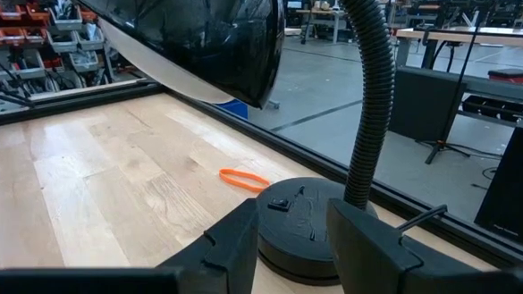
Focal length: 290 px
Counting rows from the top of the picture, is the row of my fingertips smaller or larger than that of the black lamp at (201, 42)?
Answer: larger
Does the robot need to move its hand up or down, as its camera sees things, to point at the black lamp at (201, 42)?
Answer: up
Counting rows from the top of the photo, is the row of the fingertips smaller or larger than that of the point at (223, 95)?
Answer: larger
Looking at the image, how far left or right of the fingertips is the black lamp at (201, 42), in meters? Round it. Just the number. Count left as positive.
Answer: 0.04
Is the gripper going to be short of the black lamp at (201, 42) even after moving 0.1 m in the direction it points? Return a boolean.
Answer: false
